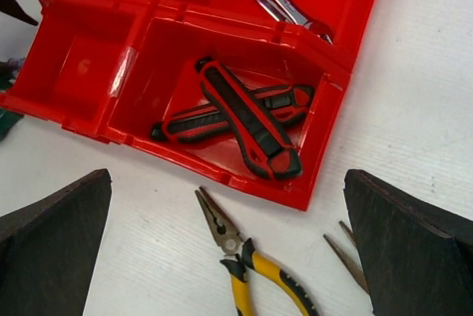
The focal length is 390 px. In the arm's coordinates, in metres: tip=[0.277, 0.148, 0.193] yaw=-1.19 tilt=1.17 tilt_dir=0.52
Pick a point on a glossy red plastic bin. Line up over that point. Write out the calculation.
Glossy red plastic bin: pixel (142, 5)
Spot straight below the gripper: (303, 216)
Gap right in the picture: about -0.114 m
Gap up in the picture: about 0.174 m
Picture right, in the arm's axes = (cos(yaw), sin(yaw)) = (cos(-1.19), sin(-1.19)) = (0.372, -0.928)
Picture up, in the arm's axes = (-sin(yaw), cos(yaw)) = (0.928, 0.372)
Move = gap right * picture right + gap up * picture up = -0.114 * (0.372, -0.928) + 0.174 * (0.928, 0.372) = (0.119, 0.171) m
Target = tip + move = (0.277, 0.148) + (0.119, 0.171) = (0.396, 0.319) m
Length of the move = sqrt(0.119^2 + 0.171^2) = 0.208 m
Lined up to begin with (within 0.02 m)? 0.208 >= 0.02, so no
